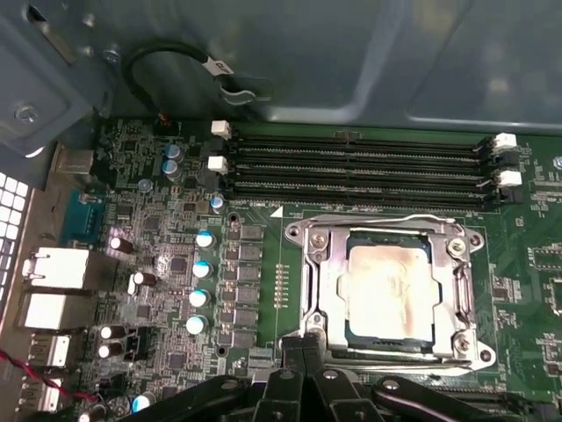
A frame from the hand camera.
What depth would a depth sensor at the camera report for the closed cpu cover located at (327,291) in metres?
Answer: 0.168 m
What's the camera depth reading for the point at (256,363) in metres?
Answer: 0.165 m
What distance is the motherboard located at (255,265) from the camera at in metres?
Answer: 0.176 m
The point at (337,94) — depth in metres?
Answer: 0.179 m
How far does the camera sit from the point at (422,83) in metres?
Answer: 0.161 m
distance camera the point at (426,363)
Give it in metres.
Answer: 0.162 m
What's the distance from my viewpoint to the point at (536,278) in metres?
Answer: 0.175 m
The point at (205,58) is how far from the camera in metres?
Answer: 0.153 m
